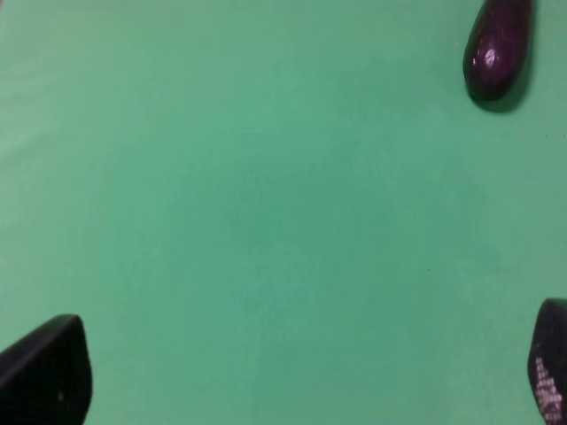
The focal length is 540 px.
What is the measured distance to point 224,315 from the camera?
0.349 meters

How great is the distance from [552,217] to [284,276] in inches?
7.44

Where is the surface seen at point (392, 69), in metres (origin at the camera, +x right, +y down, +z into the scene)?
(0.087, -0.112, 0.432)

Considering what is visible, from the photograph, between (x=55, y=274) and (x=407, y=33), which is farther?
(x=407, y=33)

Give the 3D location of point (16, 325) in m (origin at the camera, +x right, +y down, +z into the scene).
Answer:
(-0.171, 0.074, 0.349)

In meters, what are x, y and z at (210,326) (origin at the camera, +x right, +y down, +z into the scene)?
(-0.046, 0.075, 0.346)

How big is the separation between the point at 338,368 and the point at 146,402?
0.118m

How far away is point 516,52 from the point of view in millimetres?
390

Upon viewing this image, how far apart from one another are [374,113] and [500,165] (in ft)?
0.325

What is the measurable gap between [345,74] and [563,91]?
0.547 ft

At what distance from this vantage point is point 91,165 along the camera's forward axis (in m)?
0.399

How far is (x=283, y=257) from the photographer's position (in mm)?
365

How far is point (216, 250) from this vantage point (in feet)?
1.208

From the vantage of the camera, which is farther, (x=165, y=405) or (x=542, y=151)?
(x=542, y=151)

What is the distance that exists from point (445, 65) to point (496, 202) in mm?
124

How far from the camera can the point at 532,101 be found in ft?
1.366

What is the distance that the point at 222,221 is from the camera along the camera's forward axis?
37.8cm

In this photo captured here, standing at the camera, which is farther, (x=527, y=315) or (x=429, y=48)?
(x=429, y=48)

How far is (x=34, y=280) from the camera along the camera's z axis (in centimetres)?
36.2

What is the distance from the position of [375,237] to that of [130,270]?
0.167 metres

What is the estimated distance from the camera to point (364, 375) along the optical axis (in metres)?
0.331
